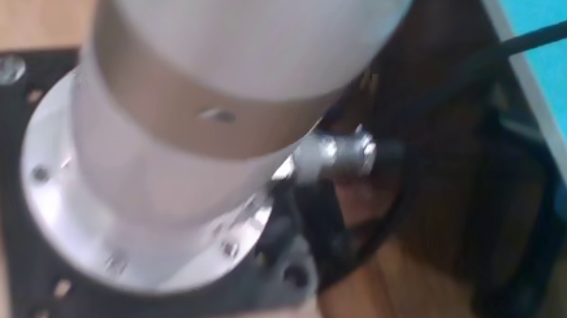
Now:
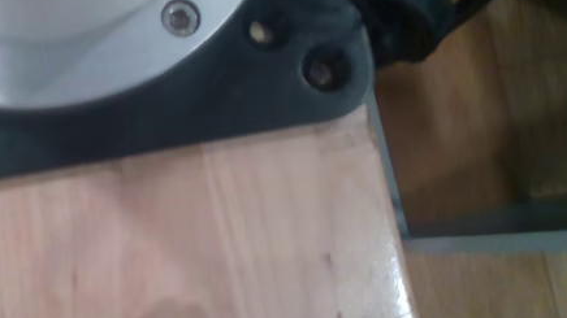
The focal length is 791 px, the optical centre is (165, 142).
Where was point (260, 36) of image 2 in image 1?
[262, 259]
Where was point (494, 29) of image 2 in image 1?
[384, 278]
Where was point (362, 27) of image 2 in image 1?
[311, 256]
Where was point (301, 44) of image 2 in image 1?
[283, 266]
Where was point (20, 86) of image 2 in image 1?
[163, 280]
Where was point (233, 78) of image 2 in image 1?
[253, 281]
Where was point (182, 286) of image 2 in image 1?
out of view
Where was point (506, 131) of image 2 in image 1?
out of view
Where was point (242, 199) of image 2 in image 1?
out of view
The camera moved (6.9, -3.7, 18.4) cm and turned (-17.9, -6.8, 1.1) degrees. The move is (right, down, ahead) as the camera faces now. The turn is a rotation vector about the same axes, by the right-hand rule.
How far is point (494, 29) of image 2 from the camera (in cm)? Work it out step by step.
Same point in image 1: (384, 278)
Lens distortion: small
Corrected for the turn = (384, 278) rotated by (17.9, 6.8, -1.1) degrees = (489, 24)
Disparity in x = 489 - 494 = -5 px, too small to triangulate
Depth by eye ≈ 106.7 cm
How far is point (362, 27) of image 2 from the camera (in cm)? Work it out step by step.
Same point in image 1: (311, 256)
Lens distortion: small
Corrected for the turn = (311, 256) rotated by (17.9, 6.8, -1.1) degrees = (412, 2)
Disparity in x = 412 - 362 = 50 px
Pixels from centre = 412 - 165 = 247 px
Depth = (focal length · move right - pixels from centre · move ahead) / disparity = (791 · 6.9 - 247 · 18.4) / 50 = (5457.9 - 4544.8) / 50 = 913.1 / 50 = 18.3 cm
